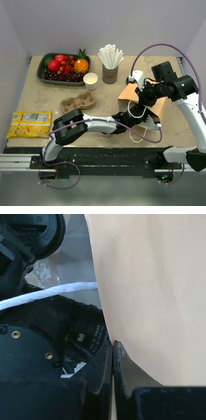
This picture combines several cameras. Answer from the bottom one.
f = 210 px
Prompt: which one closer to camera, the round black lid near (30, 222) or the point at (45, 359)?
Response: The point at (45, 359)

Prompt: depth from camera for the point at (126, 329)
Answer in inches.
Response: Approx. 6.3 inches

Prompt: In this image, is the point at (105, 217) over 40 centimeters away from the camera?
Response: Nope

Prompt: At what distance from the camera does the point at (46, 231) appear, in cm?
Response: Approx. 28.0 centimeters

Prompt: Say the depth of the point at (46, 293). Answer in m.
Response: Approx. 0.149 meters

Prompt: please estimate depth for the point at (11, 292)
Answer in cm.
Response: Approx. 16.6 centimeters

